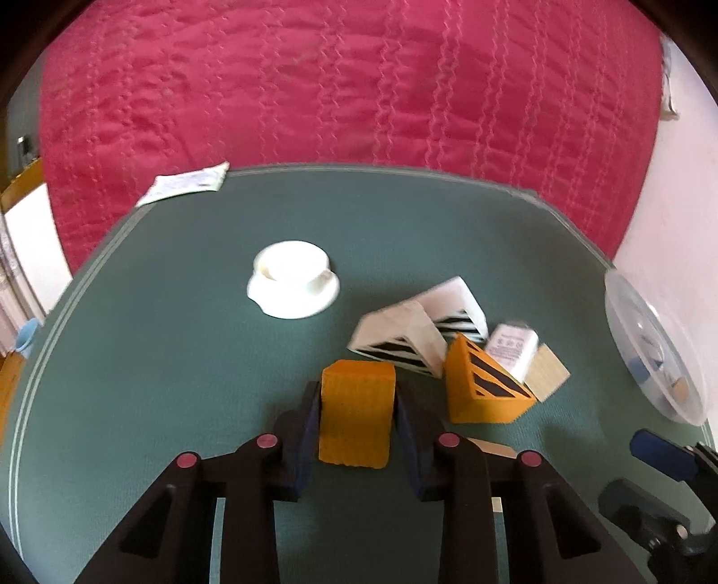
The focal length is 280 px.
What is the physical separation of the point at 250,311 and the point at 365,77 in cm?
42.4

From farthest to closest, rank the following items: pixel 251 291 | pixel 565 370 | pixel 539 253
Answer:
pixel 539 253, pixel 251 291, pixel 565 370

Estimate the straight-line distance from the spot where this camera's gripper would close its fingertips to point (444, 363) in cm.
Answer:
5.7

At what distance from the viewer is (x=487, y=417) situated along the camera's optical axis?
0.128 meters

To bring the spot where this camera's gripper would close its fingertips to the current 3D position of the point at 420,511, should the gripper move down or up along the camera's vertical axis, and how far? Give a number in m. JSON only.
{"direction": "down", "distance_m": 0.055}

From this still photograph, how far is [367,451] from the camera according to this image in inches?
4.15

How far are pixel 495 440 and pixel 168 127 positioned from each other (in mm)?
608

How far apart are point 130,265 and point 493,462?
0.315 m

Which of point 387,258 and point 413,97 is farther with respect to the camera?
point 413,97

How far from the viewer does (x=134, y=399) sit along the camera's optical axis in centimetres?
11.9

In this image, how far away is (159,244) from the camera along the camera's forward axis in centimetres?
22.9

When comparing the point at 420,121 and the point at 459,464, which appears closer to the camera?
the point at 459,464

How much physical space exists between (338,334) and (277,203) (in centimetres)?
21.0

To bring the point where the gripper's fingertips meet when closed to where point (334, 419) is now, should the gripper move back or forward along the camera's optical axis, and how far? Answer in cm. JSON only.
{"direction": "back", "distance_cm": 2.4}

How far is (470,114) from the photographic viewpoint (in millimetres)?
383

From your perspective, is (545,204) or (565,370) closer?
(565,370)

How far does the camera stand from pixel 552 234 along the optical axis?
34.3cm

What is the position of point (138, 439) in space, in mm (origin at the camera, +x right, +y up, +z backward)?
(-122, -68, -103)

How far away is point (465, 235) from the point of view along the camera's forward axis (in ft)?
0.940

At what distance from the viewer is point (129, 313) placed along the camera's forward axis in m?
0.162

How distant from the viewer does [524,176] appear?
1.539 ft

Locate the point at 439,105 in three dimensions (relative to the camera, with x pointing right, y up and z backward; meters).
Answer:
(0.139, 0.370, -0.372)

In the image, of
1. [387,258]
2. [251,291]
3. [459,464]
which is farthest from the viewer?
[387,258]

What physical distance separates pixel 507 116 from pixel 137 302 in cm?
63.2

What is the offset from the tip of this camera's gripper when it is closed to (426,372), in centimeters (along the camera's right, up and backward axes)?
(3.8, 0.2, -2.4)

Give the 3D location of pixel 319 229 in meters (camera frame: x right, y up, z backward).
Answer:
(-0.041, 0.083, -0.260)

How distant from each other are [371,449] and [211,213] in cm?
30.5
